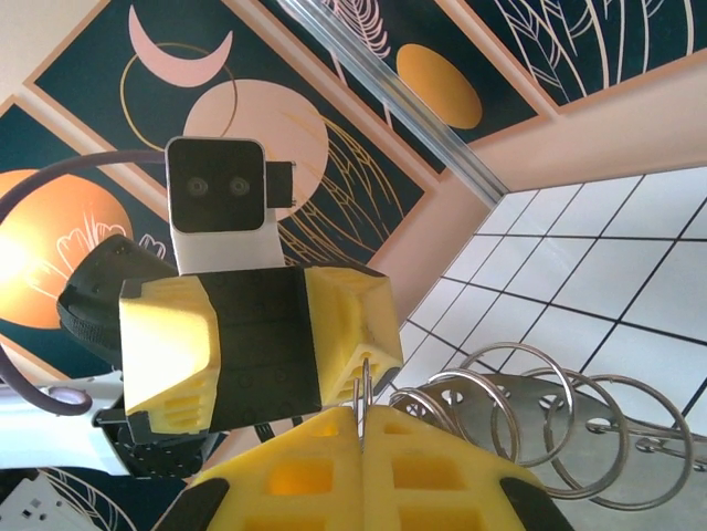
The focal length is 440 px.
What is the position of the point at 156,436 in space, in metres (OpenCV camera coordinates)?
(-0.066, 0.056, 0.146)

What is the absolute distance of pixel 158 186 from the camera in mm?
740

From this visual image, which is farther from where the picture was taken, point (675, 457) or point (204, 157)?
point (675, 457)

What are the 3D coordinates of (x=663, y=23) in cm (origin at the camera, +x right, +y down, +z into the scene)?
(28.2, -22.3, 39.3)

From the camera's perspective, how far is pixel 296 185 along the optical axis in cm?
79.4

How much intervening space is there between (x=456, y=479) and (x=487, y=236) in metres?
0.730

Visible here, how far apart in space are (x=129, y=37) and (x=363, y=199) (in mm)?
475

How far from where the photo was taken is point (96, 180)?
0.716 m

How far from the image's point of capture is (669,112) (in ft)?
1.516

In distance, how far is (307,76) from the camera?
2.561ft

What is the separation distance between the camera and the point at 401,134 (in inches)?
32.55

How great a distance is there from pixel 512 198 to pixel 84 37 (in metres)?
0.764

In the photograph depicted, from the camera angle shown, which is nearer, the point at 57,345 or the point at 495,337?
the point at 495,337

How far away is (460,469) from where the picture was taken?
6.7 centimetres

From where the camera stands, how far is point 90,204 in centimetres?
71.7

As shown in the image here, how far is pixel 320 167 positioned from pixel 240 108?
0.172 meters

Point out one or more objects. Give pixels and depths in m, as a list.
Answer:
- flat perforated metal plate (579, 474): 0.336 m

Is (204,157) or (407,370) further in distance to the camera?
(407,370)
